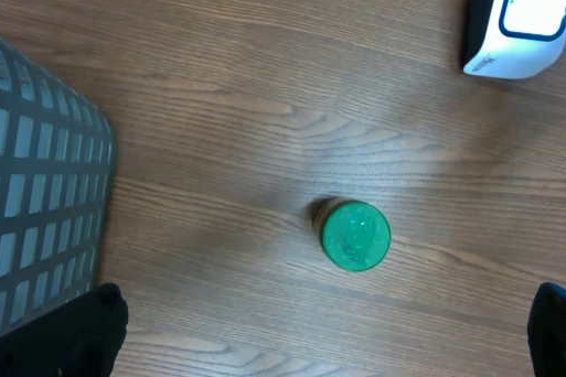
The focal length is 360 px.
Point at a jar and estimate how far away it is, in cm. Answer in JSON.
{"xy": [354, 236], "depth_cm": 33.4}
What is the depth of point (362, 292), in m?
0.421
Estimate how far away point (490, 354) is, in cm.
43.2
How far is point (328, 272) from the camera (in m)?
0.418
